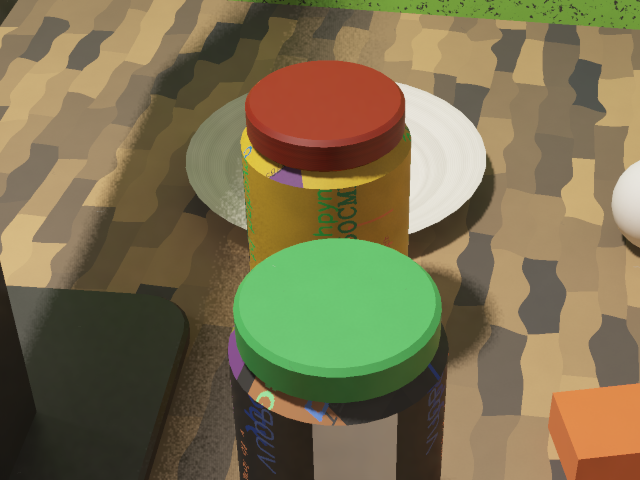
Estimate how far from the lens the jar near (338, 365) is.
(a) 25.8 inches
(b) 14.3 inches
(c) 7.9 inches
b
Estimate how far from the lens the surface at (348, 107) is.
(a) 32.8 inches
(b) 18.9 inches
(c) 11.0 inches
b
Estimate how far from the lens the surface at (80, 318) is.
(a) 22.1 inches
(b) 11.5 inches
a
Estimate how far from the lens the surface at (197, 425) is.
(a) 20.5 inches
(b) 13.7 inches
a
